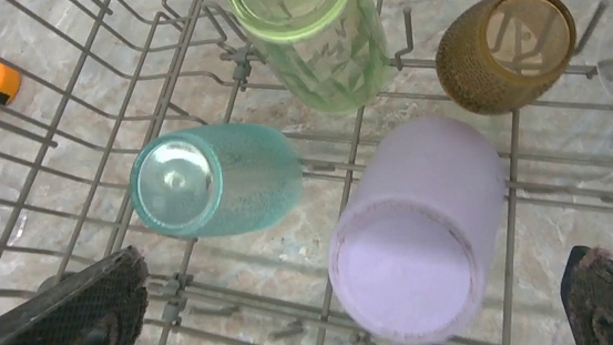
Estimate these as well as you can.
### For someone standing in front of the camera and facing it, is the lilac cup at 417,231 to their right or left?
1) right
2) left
2

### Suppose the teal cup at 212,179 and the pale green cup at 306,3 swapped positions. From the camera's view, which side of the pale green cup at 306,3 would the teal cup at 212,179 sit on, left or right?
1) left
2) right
2

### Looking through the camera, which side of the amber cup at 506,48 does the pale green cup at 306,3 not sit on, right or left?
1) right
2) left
1

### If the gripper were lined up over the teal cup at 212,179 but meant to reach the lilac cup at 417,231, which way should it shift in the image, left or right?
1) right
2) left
1

